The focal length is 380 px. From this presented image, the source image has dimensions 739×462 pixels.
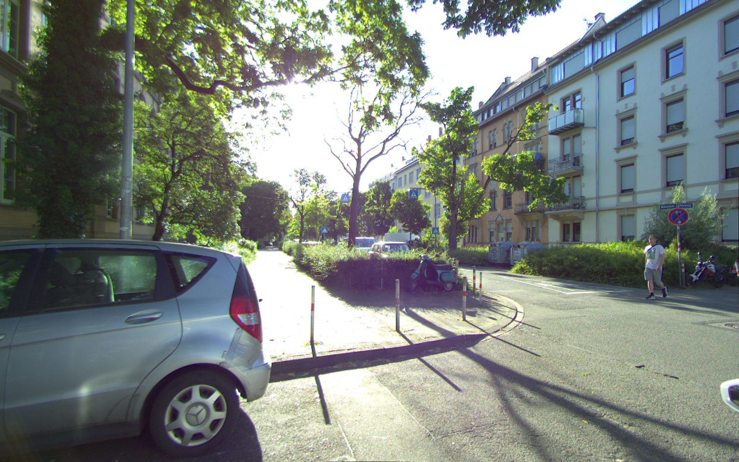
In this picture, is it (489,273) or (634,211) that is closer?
(489,273)

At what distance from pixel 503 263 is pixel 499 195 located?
18.8 metres

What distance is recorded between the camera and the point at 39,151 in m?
7.46

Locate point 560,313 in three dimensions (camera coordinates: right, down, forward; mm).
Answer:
(4174, 1701, 8386)

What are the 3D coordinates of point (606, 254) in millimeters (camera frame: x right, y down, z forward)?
(9904, 853, 16074)

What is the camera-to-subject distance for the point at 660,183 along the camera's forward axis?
24.2 meters

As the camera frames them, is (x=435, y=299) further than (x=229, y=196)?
No

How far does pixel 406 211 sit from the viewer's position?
39212mm

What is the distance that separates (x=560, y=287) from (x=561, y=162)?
22.6 meters

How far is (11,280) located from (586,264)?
59.5 feet

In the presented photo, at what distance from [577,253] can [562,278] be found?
1344 mm

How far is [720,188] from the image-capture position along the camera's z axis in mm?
20915

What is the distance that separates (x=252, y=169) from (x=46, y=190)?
40.1ft

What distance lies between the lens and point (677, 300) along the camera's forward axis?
1031cm

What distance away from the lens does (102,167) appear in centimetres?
832

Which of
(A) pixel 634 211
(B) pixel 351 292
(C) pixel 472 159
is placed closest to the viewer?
(B) pixel 351 292

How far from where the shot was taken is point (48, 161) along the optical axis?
7.83m

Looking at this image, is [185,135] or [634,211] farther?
[634,211]

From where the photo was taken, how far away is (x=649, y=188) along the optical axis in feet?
81.5

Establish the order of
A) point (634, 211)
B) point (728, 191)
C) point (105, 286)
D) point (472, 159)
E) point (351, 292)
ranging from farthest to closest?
point (472, 159)
point (634, 211)
point (728, 191)
point (351, 292)
point (105, 286)

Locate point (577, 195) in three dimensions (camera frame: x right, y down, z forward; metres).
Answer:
(16.44, -2.92, 30.38)

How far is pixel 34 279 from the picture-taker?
8.66 ft

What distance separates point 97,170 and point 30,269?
705cm
